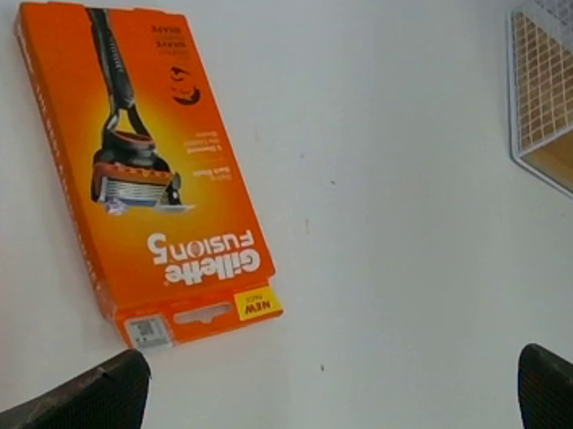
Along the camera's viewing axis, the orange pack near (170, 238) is 345 mm out.
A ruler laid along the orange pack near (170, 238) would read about 197 mm.
